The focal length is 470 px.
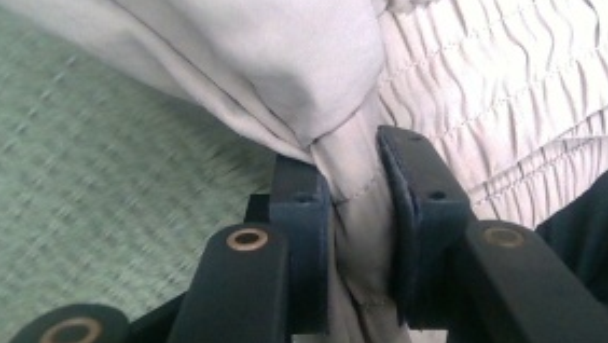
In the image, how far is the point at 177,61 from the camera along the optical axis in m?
0.099

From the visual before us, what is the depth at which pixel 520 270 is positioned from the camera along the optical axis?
69mm

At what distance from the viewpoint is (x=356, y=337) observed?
101mm

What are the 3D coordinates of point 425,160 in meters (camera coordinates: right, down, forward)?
(0.025, -0.002, 0.096)

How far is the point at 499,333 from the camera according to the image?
6.3cm

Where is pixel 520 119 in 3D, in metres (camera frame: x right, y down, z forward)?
(0.072, -0.017, 0.152)

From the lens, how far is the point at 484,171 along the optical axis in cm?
15.1

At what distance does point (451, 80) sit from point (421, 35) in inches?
0.67

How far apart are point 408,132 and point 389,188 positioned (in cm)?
2.1

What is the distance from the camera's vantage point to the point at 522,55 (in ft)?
0.504

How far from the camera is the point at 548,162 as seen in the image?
167 millimetres

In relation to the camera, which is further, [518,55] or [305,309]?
[518,55]

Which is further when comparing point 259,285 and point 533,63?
point 533,63

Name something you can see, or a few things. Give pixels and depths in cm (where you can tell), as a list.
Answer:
- pale cloth [343,188]: 9.4 cm
- gathered elastic waistband [559,78]: 15.7 cm
- basket weave [31,175]

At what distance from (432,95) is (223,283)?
0.100 meters

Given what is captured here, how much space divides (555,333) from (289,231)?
4.5cm

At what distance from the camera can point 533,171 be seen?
6.52 inches

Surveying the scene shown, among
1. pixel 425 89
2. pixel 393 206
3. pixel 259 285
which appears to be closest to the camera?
pixel 259 285
